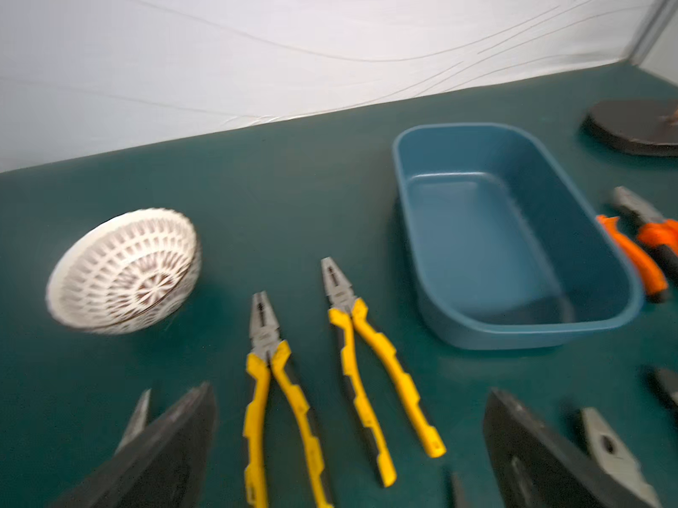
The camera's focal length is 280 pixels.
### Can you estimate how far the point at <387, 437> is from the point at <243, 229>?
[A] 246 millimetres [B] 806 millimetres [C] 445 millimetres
[A]

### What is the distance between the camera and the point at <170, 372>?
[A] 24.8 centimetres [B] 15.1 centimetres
[A]

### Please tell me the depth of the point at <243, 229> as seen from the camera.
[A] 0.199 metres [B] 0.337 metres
[B]

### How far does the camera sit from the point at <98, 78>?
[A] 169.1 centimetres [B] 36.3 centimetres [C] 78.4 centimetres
[B]

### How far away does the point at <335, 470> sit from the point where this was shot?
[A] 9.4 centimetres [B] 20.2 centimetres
[B]

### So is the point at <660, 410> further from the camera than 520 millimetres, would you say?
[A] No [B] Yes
[A]

